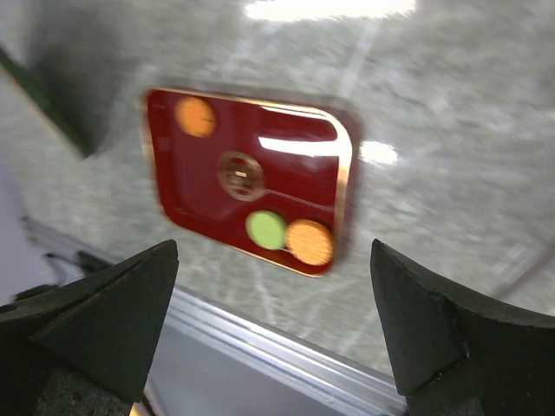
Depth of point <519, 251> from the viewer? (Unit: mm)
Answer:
255 mm.
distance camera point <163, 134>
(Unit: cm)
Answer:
38.8 cm.
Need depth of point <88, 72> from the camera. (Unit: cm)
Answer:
42.2 cm.
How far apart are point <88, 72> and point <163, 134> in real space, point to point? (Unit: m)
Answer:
0.141 m.
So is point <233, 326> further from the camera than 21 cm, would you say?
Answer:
Yes.
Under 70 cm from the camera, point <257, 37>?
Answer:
Yes.
